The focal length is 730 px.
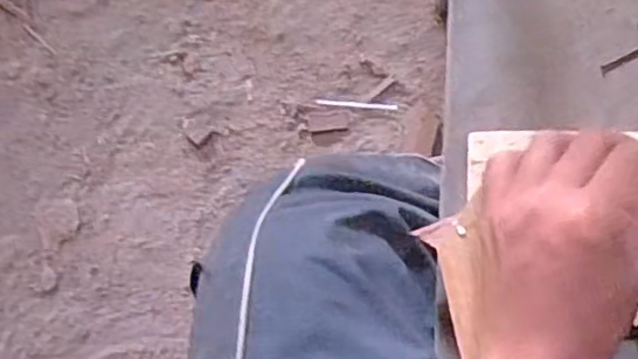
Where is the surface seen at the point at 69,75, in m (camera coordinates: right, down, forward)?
(-0.300, -0.125, 0.931)

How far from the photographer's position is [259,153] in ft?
2.920

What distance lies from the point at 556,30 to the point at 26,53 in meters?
0.708

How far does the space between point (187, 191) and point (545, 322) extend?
64.0 centimetres

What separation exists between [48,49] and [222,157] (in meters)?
0.252

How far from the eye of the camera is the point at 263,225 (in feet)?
1.311

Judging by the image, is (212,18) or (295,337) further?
(212,18)

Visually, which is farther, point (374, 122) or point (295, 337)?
point (374, 122)

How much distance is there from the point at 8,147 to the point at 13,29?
5.80 inches

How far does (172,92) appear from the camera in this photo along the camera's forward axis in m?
0.908

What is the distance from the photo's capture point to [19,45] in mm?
938

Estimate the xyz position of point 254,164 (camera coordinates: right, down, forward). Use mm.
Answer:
(-75, -18, 889)

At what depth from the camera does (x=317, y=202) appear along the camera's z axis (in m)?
0.412

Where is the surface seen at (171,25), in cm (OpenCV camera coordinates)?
(-17.5, -18.6, 91.4)

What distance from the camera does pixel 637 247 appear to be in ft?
1.053

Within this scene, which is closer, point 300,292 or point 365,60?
point 300,292

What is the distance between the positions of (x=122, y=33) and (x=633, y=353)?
718 mm

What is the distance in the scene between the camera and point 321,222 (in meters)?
0.395

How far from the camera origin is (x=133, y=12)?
916 millimetres

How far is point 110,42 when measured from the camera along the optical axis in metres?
0.923

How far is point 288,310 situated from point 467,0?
0.222 meters
